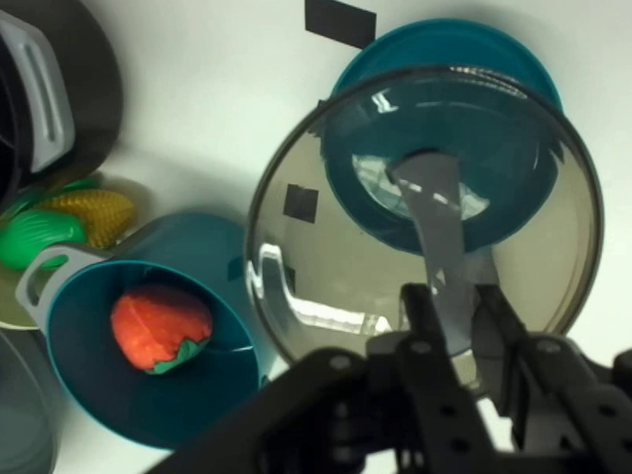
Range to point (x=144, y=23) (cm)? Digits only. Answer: 30.2
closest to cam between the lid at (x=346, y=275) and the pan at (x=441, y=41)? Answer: lid
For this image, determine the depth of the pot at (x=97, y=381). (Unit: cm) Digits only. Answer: 32.3
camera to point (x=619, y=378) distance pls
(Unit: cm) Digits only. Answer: 11.5
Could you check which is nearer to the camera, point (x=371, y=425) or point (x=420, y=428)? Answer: point (x=420, y=428)
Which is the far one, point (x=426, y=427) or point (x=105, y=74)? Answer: point (x=105, y=74)
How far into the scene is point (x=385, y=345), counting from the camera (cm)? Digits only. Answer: 13.7
